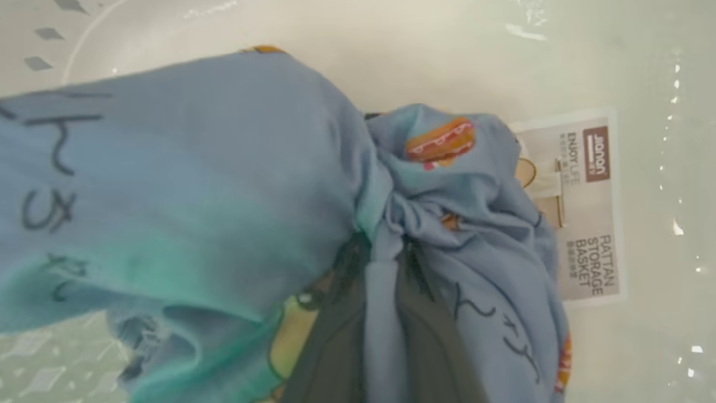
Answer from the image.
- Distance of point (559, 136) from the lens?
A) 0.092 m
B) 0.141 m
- B)
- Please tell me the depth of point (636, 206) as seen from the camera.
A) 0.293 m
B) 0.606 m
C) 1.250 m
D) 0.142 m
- D)
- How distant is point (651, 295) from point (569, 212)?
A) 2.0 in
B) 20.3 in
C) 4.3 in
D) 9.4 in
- A)
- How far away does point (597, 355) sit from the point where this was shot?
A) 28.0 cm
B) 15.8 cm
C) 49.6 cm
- B)
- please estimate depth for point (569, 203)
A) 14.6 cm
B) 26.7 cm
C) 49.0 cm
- A)
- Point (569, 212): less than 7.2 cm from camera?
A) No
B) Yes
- A)
